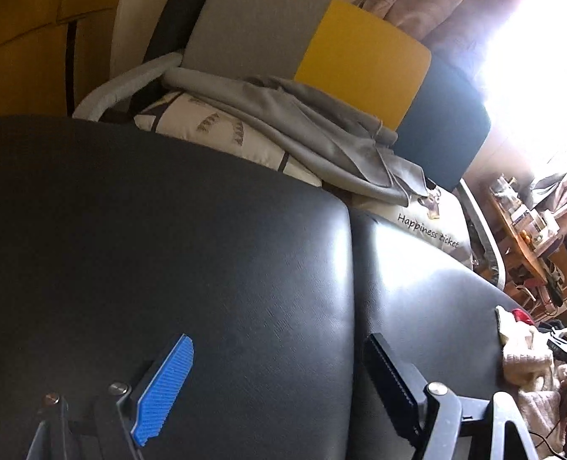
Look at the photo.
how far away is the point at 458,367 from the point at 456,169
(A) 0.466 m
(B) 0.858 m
B
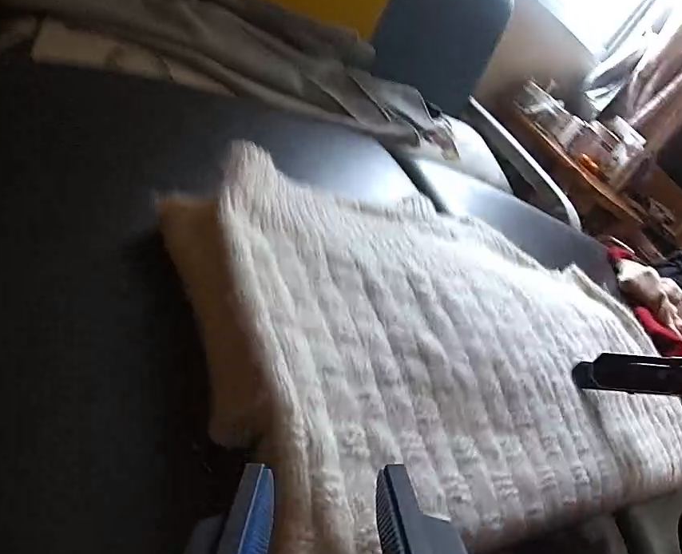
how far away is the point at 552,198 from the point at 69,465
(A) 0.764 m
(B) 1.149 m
B
